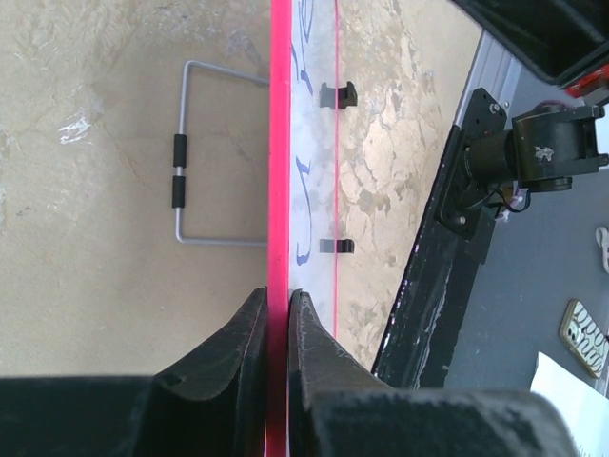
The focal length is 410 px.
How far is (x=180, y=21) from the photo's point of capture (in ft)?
1.121

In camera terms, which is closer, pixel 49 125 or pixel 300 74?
pixel 300 74

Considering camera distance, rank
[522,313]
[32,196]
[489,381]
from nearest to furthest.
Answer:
[32,196] → [489,381] → [522,313]

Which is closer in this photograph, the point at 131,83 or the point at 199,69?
the point at 131,83

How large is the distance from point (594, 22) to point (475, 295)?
435 mm

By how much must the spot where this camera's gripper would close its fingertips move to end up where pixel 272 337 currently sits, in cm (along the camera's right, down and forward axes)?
(-0.1, 0.6, -3.1)

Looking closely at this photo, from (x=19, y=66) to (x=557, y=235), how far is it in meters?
0.719

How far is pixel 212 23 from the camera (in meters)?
0.357

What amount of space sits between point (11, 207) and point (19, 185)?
1.6 cm

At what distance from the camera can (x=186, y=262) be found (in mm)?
338

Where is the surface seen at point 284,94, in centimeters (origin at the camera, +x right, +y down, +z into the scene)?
(-0.6, -4.0, 12.4)

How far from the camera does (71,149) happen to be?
11.64 inches

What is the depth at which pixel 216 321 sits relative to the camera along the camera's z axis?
35.1 centimetres

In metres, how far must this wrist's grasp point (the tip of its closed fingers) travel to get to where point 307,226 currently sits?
0.030

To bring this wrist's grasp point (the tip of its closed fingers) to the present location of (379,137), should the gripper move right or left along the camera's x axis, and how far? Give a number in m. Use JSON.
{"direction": "right", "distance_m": 0.092}

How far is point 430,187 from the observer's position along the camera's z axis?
0.504 m

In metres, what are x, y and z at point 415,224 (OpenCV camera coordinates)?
(0.132, -0.005, 0.487)

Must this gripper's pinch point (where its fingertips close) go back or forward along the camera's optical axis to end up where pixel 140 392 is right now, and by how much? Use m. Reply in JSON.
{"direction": "back", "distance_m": 0.115}

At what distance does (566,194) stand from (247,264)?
1.891 ft

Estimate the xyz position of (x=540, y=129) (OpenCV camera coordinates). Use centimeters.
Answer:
(24.0, -10.1, 41.4)

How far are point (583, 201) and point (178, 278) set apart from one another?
69.6 cm

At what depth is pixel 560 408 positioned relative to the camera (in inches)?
24.88

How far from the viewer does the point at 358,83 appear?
1.462 ft

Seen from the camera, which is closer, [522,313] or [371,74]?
[371,74]

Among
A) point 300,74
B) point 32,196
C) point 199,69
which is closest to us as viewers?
point 300,74

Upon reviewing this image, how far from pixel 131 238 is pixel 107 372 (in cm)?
10.2

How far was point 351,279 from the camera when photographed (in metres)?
0.432
